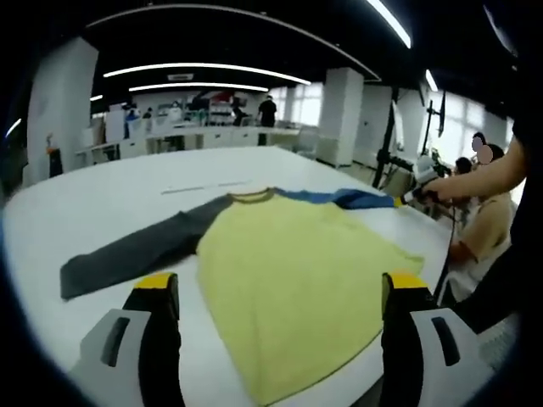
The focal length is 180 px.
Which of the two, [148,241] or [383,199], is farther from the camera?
[383,199]

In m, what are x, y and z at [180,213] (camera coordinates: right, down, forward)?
(-0.213, 0.032, 0.347)

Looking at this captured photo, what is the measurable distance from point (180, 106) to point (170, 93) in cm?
64.5

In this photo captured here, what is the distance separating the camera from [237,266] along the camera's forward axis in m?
0.25

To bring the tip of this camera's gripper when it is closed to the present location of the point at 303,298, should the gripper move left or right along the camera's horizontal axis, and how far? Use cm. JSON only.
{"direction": "right", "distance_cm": 3.4}

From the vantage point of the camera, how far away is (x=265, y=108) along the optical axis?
4.56 metres

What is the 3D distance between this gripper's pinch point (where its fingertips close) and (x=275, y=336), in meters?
0.11

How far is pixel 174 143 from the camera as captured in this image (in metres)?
4.12

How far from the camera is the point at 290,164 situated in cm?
82.0

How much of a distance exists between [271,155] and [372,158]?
4426 millimetres

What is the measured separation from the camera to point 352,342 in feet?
0.48

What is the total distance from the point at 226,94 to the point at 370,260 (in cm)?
648.2

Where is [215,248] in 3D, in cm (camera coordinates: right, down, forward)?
(-10.1, 8.1, 26.9)

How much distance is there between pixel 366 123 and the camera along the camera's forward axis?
14.304 ft

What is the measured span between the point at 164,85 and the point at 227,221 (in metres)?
6.67

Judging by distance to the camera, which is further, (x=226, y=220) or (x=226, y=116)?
(x=226, y=116)

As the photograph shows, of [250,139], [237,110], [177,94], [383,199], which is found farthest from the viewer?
[177,94]

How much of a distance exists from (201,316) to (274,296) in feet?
0.32

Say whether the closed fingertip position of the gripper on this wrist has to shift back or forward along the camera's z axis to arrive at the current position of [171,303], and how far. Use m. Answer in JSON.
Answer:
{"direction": "back", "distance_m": 0.056}

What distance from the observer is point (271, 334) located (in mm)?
158

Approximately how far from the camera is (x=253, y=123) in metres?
4.42

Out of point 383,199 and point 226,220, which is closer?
point 226,220

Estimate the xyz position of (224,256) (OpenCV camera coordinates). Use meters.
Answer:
(-0.084, 0.089, 0.260)

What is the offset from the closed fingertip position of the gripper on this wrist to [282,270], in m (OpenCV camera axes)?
(0.008, 0.056, 0.128)

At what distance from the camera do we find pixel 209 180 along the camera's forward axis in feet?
1.80

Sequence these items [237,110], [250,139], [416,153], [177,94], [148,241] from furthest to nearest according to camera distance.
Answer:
[177,94], [237,110], [416,153], [250,139], [148,241]

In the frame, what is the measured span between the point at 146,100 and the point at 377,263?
6983 millimetres
